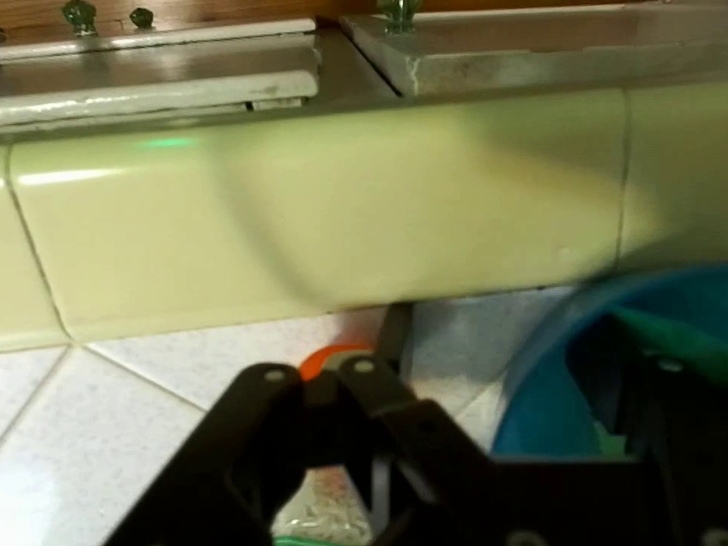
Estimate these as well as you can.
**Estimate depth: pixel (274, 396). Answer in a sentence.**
The estimated depth of pixel (274, 396) from the camera is 11.1 centimeters.

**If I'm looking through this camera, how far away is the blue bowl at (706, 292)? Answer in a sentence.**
The picture puts the blue bowl at (706, 292) at a depth of 15.5 centimeters.

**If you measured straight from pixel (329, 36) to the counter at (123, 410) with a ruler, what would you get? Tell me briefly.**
Straight-line distance, pixel (329, 36) to the counter at (123, 410): 37.4 centimeters.

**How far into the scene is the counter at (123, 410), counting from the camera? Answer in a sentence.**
From the lens, the counter at (123, 410) is about 17.3 centimeters away.

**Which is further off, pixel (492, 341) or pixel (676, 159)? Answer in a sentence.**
Of pixel (492, 341) and pixel (676, 159), the one sitting further away is pixel (492, 341).

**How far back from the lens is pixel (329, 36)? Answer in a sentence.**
The estimated depth of pixel (329, 36) from the camera is 45.9 centimeters.

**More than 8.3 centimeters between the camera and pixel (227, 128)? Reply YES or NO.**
YES

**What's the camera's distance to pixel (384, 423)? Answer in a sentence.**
Pixel (384, 423) appears at a camera distance of 9.6 centimeters.

